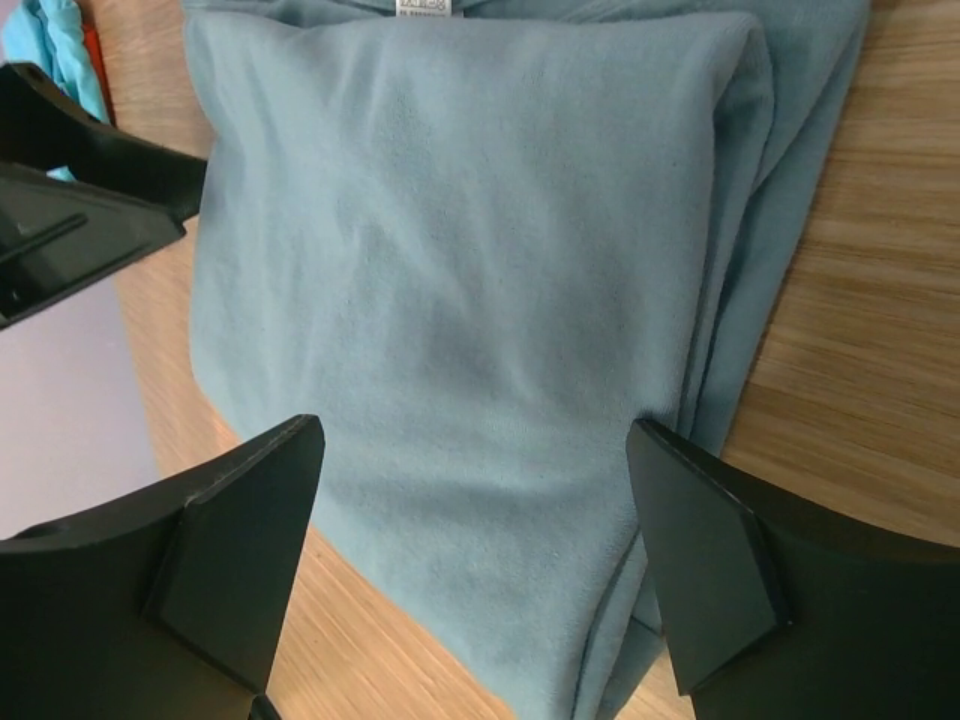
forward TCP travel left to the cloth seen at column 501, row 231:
3.3 cm
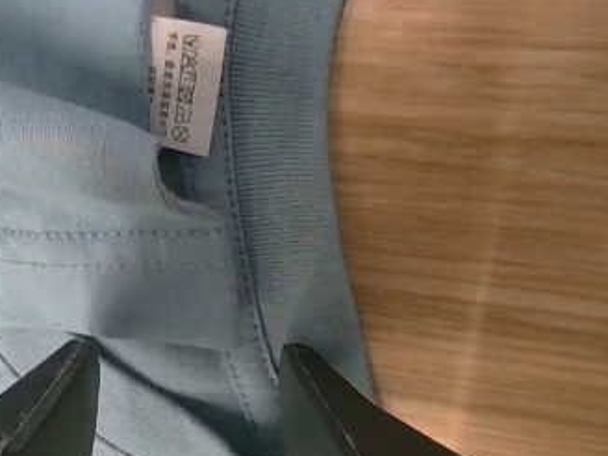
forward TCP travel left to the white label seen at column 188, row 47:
3.0 cm
